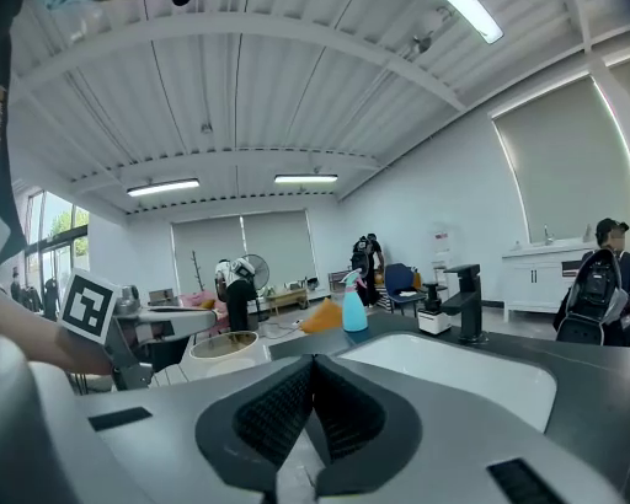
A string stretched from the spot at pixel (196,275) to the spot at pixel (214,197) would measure 1.9 metres.
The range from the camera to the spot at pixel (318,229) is 5.0 metres.
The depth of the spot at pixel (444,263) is 2.5 metres.
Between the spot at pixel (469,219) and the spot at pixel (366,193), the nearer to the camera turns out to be the spot at pixel (469,219).
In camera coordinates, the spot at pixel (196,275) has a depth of 4.0 metres.
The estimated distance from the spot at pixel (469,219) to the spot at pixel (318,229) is 3.5 metres.
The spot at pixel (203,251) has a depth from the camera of 4.1 metres.
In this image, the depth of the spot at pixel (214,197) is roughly 4.0 metres.
